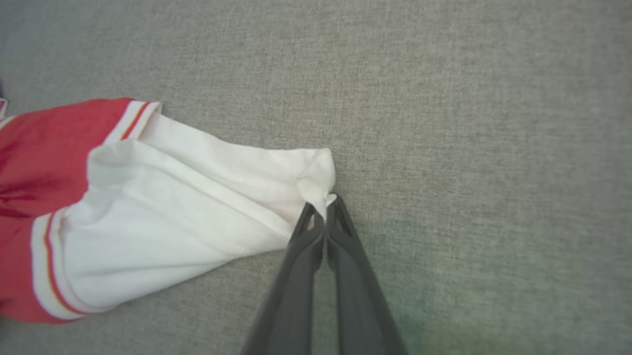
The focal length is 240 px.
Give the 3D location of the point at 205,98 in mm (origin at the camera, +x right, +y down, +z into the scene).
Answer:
(-55, -39, 121)

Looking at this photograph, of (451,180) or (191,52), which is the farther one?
(191,52)

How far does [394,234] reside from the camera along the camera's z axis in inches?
3.60

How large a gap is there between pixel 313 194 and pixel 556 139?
0.299 feet

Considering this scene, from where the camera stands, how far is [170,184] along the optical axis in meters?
0.105

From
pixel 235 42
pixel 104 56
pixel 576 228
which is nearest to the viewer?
pixel 576 228

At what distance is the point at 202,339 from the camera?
0.340 feet

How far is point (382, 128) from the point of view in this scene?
0.325 feet

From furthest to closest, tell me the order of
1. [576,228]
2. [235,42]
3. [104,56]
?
[104,56]
[235,42]
[576,228]

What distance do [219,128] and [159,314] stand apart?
9.2 centimetres

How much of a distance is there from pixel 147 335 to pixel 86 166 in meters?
0.087

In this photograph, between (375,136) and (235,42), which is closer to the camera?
(375,136)

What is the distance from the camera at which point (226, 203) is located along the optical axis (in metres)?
0.100

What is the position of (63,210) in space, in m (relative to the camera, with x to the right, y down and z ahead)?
(-0.123, 0.016, 0.112)

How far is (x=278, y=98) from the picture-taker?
11.2 cm

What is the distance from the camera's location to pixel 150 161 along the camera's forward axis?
10.8 cm

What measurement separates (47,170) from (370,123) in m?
0.165

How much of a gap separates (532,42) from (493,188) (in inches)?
2.46

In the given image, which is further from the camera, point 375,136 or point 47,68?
point 47,68

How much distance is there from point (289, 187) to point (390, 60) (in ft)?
0.229

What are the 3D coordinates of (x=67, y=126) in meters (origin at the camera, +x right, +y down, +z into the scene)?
(-0.135, -0.027, 0.125)

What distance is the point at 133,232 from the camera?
10.3 centimetres

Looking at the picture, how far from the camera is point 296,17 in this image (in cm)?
11.9
